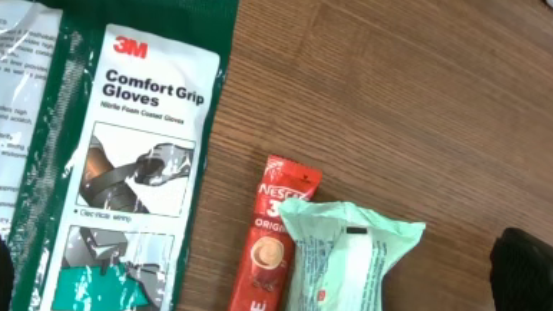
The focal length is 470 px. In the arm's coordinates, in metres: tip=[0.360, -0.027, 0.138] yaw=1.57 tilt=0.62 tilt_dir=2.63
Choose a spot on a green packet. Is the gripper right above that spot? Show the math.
Green packet: pixel (70, 65)
Going straight down, the gripper lands at: (157, 183)
Error right in the image ≈ -0.041 m
Error up in the image ≈ 0.054 m
Image right, in the arm's axes = (cos(yaw), sin(yaw)) = (cos(1.57), sin(1.57)) = (0.001, 1.000)
Image up, in the arm's axes = (-sin(yaw), cos(yaw)) = (-1.000, 0.001)
Move = error right * image right + error up * image up = -0.041 * (0.001, 1.000) + 0.054 * (-1.000, 0.001) = (-0.054, -0.041) m
Goal = tip + move = (0.360, -0.027) + (-0.054, -0.041) = (0.306, -0.068) m
Length of the move = sqrt((-0.054)^2 + (-0.041)^2) = 0.068 m
Lined up (within 0.02 m)? 0.068 >= 0.02, so no
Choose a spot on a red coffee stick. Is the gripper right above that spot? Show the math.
Red coffee stick: pixel (290, 178)
Going straight down, the gripper lands at: (157, 183)
Error right in the image ≈ 0.071 m
Error up in the image ≈ 0.000 m
Image right, in the arm's axes = (cos(yaw), sin(yaw)) = (cos(1.57), sin(1.57)) = (0.001, 1.000)
Image up, in the arm's axes = (-sin(yaw), cos(yaw)) = (-1.000, 0.001)
Move = error right * image right + error up * image up = 0.071 * (0.001, 1.000) + 0.000 * (-1.000, 0.001) = (0.000, 0.071) m
Goal = tip + move = (0.360, -0.027) + (0.000, 0.071) = (0.360, 0.044) m
Length of the move = sqrt(0.000^2 + 0.071^2) = 0.071 m
Lined up (within 0.02 m)? 0.071 >= 0.02, so no
